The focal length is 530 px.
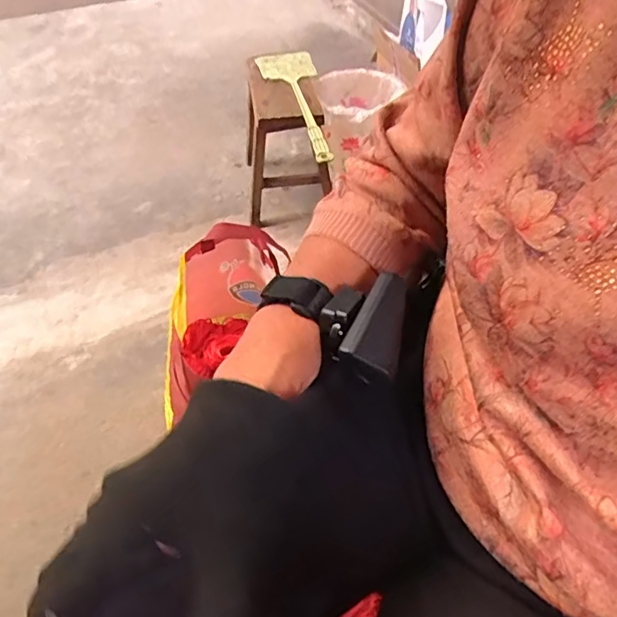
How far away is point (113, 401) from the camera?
37.75 inches

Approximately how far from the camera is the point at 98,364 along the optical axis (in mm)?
1026

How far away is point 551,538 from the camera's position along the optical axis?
0.817 feet

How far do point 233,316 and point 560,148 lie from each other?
2.381 feet

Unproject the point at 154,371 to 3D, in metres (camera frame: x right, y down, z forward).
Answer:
(-0.290, 0.119, 1.002)

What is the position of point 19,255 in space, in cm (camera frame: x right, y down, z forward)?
(-68.2, -12.5, 125.5)

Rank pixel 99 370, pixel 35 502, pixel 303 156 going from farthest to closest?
pixel 303 156, pixel 99 370, pixel 35 502

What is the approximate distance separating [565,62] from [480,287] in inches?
4.06

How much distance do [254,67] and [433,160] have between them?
1.018m

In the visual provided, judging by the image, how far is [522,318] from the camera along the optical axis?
0.798 feet

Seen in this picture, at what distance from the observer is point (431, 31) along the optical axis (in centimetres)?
115.4

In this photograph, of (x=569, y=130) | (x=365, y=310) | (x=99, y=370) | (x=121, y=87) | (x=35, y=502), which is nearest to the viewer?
(x=569, y=130)

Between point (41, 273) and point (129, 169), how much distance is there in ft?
1.302

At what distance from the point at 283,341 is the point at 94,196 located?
1295 millimetres

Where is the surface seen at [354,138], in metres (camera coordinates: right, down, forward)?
(0.104, -0.385, 1.202)

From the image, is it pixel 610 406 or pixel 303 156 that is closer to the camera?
pixel 610 406

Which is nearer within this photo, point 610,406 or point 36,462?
point 610,406

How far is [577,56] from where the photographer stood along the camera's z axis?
21.4cm

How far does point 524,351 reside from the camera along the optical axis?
0.827 feet

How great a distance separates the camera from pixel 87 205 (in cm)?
141.2

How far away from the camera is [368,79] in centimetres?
127.7

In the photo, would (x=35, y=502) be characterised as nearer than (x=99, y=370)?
Yes

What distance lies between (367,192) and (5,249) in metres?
1.205
